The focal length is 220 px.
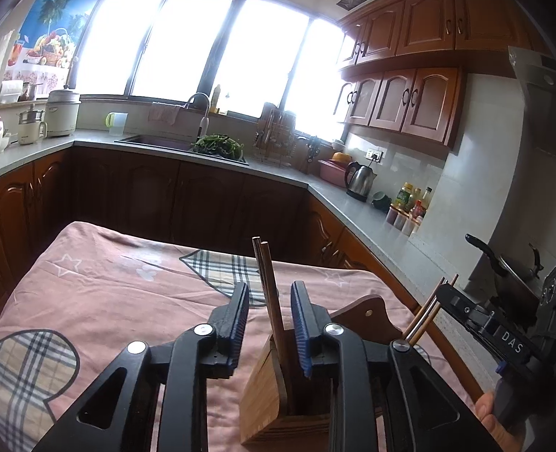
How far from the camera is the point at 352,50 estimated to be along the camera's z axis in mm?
1203

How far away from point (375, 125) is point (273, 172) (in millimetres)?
684

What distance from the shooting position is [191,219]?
120.7 centimetres

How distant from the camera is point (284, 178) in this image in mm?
1225

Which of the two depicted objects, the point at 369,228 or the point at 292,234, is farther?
the point at 292,234

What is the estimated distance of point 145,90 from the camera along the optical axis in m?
1.375

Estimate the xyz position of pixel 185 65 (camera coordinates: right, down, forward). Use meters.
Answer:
(-0.740, -1.327, 1.378)

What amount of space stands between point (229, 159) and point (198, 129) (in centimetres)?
49.5

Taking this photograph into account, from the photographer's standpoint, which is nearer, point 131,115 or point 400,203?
point 400,203

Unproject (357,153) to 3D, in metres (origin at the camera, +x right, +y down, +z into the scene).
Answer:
(0.675, -0.618, 1.758)

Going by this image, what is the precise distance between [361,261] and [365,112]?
104.0cm

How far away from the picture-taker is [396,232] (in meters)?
0.955

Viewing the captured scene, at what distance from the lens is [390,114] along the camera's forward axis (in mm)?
1035

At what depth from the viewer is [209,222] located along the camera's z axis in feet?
4.062

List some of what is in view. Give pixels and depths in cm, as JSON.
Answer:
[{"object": "wooden utensil holder", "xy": [267, 396], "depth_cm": 12.7}, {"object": "kettle", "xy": [360, 179], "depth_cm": 136.1}, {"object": "sink", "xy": [162, 141], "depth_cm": 130.3}]

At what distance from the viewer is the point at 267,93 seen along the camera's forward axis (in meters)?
1.652

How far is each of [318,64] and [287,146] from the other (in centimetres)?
94.8

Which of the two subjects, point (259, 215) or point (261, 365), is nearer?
point (261, 365)
